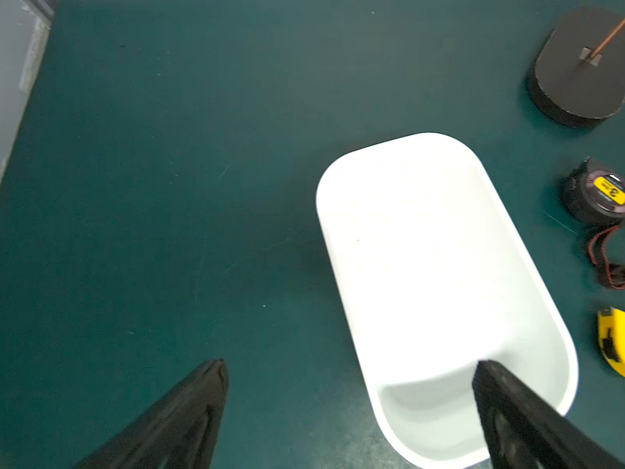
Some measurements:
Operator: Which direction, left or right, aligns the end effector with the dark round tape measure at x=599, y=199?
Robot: right
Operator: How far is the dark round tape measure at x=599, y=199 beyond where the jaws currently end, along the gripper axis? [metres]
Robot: 0.198 m
